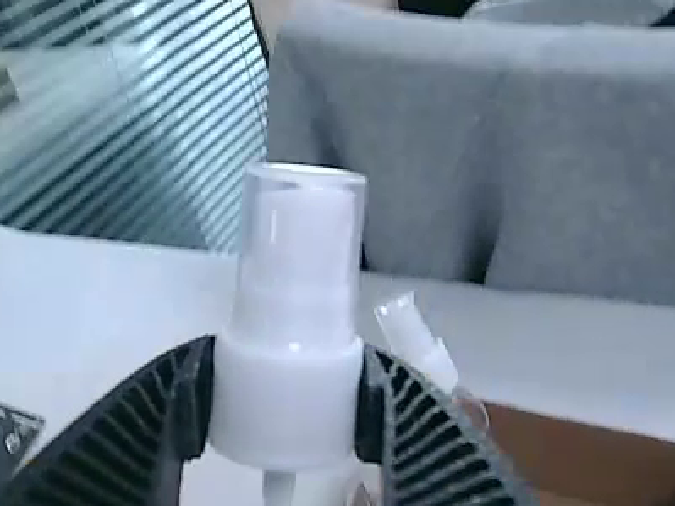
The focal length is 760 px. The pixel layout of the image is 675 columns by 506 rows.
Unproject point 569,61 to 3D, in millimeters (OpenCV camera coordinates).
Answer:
(124, -102, 416)

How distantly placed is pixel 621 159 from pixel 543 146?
1.70 inches

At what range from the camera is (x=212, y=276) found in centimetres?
59.0

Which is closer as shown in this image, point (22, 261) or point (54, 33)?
point (22, 261)

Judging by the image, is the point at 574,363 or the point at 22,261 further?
the point at 22,261

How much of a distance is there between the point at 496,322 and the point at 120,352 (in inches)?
10.16

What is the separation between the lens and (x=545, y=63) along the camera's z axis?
16.57 inches

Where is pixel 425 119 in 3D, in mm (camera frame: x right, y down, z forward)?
(54, -82, 470)

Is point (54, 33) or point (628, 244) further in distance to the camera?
point (54, 33)

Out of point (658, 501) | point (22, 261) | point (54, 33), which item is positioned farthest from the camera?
point (54, 33)

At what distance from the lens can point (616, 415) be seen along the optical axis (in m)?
0.42

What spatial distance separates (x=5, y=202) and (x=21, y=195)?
0.083 feet

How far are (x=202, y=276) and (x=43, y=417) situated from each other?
0.16 m

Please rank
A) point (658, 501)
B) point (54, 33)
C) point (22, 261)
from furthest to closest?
point (54, 33)
point (22, 261)
point (658, 501)

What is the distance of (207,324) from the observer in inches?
21.37

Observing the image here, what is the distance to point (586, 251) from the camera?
489 mm

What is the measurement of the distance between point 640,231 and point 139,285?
1.192 ft

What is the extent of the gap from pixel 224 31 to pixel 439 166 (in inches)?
35.49

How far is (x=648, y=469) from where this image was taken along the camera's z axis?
0.36 m

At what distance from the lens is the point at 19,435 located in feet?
1.59

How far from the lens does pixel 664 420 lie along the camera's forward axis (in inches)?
16.22

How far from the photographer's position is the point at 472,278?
54.2 centimetres

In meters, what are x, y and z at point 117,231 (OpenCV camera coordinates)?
(-0.327, -0.033, 1.123)
